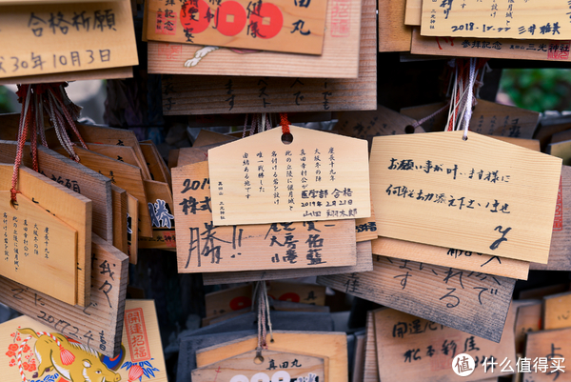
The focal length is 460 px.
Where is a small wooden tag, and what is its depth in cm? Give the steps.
Position in the image: (433, 293)
Edge pixels: (319, 276), (507, 309)
Size in the image = sqrt((507 - 319)**2 + (309 - 276)**2) = 191 px
Actual size ~ 14.7 cm
Depth = focal length * actual size / size in the image = 460 * 14.7 / 191 = 35.4 cm
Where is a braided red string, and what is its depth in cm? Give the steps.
Position in the image: (20, 144)
Edge pixels: (12, 201), (27, 87)
Size in the image = sqrt((27 - 12)**2 + (201 - 87)**2) = 115 px
Actual size ~ 7.7 cm
Depth = focal length * actual size / size in the image = 460 * 7.7 / 115 = 30.8 cm
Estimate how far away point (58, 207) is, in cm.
28.9
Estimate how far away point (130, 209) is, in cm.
31.8
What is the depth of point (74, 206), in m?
0.281
